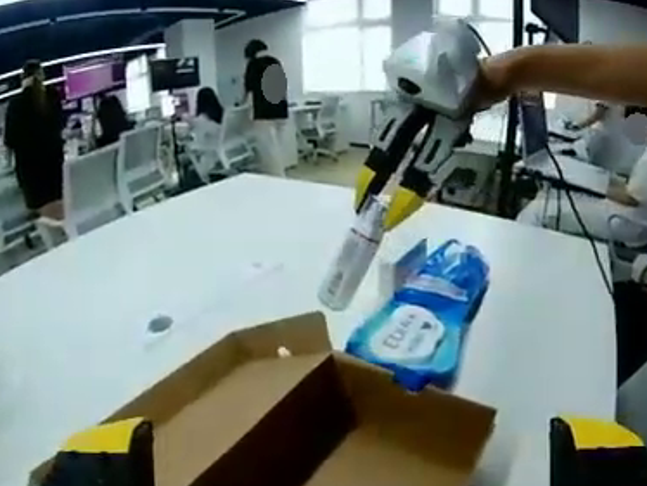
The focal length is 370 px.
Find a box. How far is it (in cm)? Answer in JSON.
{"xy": [312, 481], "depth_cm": 28.3}
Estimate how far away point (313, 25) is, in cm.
492.7
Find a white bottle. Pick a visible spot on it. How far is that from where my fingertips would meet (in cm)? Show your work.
Where the fingertips would meet: pixel (346, 402), depth ≈ 12.4 cm
White bottle: pixel (353, 258), depth ≈ 35.2 cm
Forward = object depth − fingertip depth = 35.2 − 12.4 = 22.8 cm
Right of the fingertips ≈ 0.3 cm
Down from the fingertips ≈ -5.4 cm
Straight-line distance = √(forward² + right² + down²) = √(22.8² + 0.3² + (-5.4)²) = 23.4 cm
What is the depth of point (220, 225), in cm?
82.1
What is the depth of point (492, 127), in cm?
253.7
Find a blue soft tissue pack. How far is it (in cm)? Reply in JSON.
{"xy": [416, 334], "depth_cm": 42.2}
